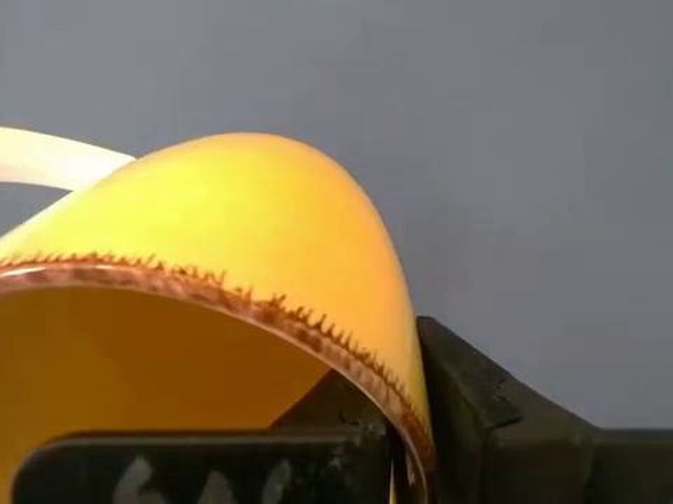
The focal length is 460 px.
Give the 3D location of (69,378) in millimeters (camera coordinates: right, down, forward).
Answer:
(-62, 30, 109)

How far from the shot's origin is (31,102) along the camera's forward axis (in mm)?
196

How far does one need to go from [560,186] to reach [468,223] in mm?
45

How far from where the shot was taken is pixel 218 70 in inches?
7.60

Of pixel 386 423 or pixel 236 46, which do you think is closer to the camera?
pixel 386 423

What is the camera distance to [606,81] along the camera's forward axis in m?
0.19

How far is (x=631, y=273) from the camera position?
209mm

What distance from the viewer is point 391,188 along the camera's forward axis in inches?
7.94

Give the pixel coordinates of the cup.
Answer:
(226, 357)

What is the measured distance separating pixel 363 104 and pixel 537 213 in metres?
0.09

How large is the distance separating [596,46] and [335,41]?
0.371 feet

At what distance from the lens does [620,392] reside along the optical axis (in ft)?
0.72

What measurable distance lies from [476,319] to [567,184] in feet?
0.25

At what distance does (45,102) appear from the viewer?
196 millimetres

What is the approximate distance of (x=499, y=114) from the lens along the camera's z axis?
0.642 feet

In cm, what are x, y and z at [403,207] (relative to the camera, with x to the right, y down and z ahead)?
(3.0, -2.0, 20.3)

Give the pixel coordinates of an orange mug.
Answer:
(233,223)

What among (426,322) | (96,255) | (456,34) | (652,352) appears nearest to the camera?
(96,255)
